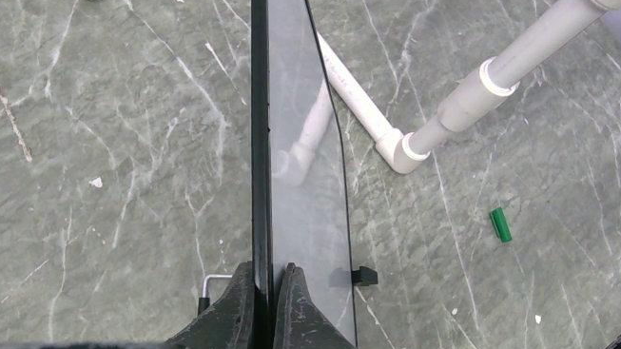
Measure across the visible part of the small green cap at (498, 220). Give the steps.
Real span ≈ 4.0 cm
Edge pixels: (495, 209), (506, 242)
Apparent span = √((506 - 495)² + (242 - 209)²) = 35 px
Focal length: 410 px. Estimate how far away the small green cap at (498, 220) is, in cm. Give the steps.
Distance from the camera = focal length · real span / apparent span = 410 · 4.0 / 35 = 46.9 cm
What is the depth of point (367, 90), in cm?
50.9
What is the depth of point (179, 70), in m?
0.461
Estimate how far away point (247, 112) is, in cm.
46.5
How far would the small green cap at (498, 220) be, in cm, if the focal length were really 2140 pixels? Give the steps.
Distance from the camera = focal length · real span / apparent span = 2140 · 4.0 / 35 = 244.6 cm
